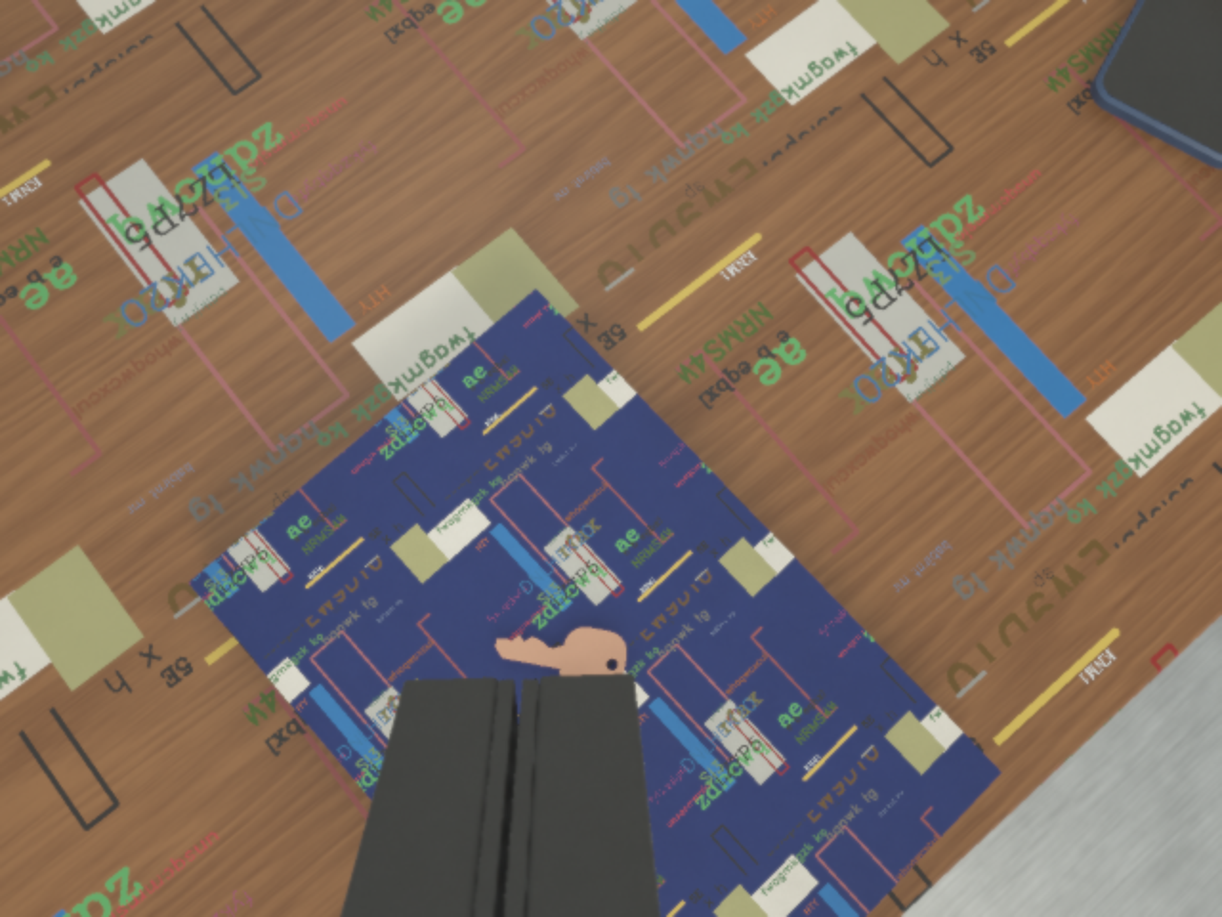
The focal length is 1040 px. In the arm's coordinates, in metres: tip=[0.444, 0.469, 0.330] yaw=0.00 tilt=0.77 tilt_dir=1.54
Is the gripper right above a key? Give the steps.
Key: pixel (573, 654)
Where the gripper would land if it went straight down: (563, 709)
Gap right in the picture ≈ 0.004 m
Gap up in the picture ≈ 0.018 m
Picture right, in the arm's axes = (cos(yaw), sin(yaw)) = (cos(0.00), sin(0.00)) = (1.000, 0.000)
Picture up, in the arm's axes = (-sin(yaw), cos(yaw)) = (0.000, 1.000)
Move = gap right × picture right + gap up × picture up = 0.004 × (1.000, 0.000) + 0.018 × (0.000, 1.000) = (0.004, 0.018) m
Target = tip + move = (0.444, 0.469) + (0.004, 0.018) = (0.448, 0.487) m
Distance to move = √(0.004² + 0.018²) = 0.018 m
Lined up (within 0.02 m)? 0.018 < 0.02, so yes
